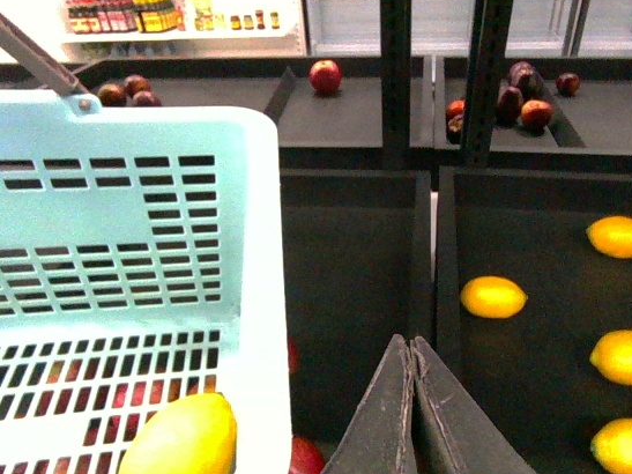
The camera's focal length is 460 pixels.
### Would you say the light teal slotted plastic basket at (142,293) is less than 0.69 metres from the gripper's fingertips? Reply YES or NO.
YES

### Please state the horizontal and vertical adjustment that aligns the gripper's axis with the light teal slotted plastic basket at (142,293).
0.207 metres left, then 0.163 metres down

